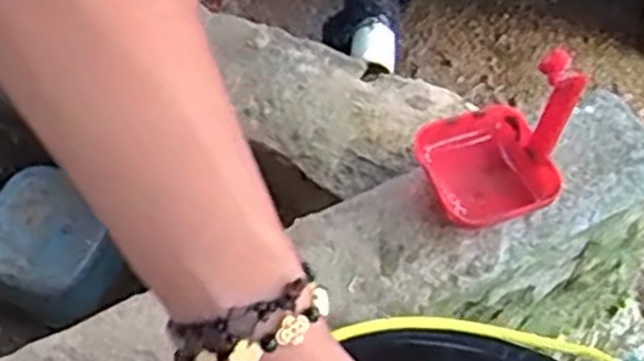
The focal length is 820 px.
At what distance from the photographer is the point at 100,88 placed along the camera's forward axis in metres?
0.25

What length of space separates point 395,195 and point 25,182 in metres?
0.36

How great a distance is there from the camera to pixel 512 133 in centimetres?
44.9

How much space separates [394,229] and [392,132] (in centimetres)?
13.8

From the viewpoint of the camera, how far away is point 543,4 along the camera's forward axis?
838 millimetres

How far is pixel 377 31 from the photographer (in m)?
0.61

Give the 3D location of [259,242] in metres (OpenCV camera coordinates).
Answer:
(-0.022, 0.021, 0.282)

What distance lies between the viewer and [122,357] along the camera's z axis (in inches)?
15.73

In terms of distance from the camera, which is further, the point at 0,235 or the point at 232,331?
the point at 0,235

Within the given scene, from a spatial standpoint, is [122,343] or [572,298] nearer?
[122,343]

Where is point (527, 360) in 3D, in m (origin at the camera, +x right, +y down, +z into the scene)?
(0.095, 0.083, 0.379)

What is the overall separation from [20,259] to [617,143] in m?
0.44

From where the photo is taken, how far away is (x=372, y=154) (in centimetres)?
54.2

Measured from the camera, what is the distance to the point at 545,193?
1.390 feet

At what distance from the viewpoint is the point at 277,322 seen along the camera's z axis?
287 millimetres

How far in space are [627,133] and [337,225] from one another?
0.17 m

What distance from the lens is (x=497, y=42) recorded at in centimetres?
80.8

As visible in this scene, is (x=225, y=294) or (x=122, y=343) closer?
(x=225, y=294)

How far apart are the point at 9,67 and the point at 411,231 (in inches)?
9.27

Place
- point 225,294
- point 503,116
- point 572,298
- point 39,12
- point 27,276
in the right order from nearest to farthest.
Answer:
point 39,12 → point 225,294 → point 503,116 → point 572,298 → point 27,276

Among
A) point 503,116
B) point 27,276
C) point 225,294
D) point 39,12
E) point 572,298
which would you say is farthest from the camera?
point 27,276

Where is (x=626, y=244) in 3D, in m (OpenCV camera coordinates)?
(0.184, 0.039, 0.497)

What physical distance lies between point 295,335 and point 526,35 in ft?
1.96
